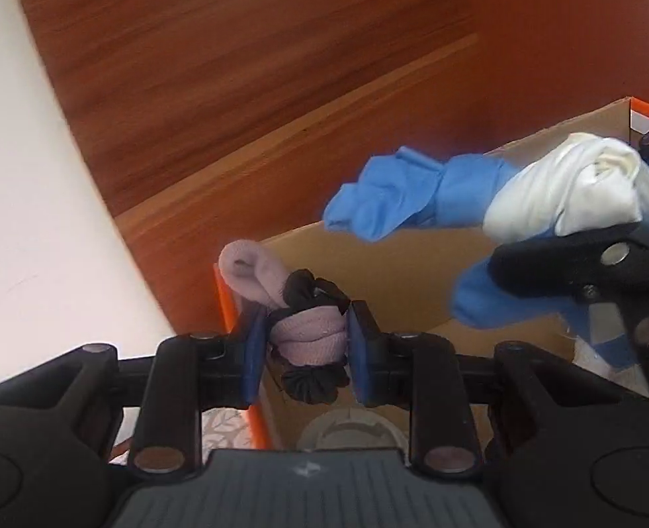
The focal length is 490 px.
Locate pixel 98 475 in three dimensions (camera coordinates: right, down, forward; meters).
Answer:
(-0.029, 0.028, 0.057)

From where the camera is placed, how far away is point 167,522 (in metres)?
0.05

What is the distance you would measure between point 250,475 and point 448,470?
0.088 feet

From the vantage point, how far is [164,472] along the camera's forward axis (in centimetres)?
6.3

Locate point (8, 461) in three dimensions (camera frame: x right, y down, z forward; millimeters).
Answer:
(-43, 28, 54)

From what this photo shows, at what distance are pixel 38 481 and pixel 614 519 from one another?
71mm

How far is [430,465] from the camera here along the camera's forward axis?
2.54 inches

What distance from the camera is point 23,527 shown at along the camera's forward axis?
0.149ft

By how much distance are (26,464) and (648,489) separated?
8.1cm

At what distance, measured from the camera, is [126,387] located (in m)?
0.10

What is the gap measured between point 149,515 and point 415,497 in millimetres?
32

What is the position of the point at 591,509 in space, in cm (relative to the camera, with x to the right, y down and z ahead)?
(3.2, 3.1, 4.9)

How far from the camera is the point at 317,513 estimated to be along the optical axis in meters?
0.06

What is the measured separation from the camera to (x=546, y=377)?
0.280 ft

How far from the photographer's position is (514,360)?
9.3 centimetres

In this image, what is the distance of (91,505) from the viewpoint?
51mm
